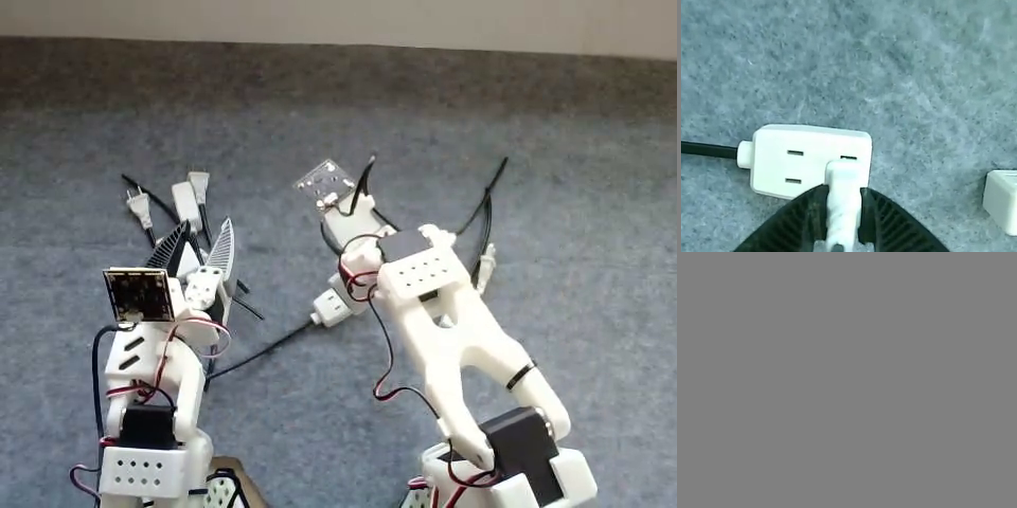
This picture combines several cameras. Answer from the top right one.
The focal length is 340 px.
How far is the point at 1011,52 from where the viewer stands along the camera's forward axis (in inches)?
6.37

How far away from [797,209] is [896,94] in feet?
0.25

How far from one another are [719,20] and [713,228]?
0.10m

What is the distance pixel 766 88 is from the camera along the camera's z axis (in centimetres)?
16.0

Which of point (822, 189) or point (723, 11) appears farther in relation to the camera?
point (723, 11)

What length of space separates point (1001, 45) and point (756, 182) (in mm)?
128

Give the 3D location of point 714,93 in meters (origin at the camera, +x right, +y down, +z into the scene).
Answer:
(-0.060, -0.015, 0.160)

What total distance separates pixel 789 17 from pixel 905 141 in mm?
77

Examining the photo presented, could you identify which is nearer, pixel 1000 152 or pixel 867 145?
pixel 867 145

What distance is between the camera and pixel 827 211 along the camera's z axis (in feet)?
0.39

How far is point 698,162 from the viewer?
16.3 cm

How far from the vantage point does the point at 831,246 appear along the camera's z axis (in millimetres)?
109

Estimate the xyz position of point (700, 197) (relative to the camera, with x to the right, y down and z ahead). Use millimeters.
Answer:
(-69, 34, 165)

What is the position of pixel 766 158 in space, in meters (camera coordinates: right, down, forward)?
(-0.034, 0.014, 0.144)

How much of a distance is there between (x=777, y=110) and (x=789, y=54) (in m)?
0.03

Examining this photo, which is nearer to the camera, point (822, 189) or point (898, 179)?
point (822, 189)

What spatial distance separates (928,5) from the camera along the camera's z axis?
6.23 inches

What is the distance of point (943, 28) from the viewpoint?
16.0 cm

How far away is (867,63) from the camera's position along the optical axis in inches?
6.30

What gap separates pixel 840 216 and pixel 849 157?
0.111 feet

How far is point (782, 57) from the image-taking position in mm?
159
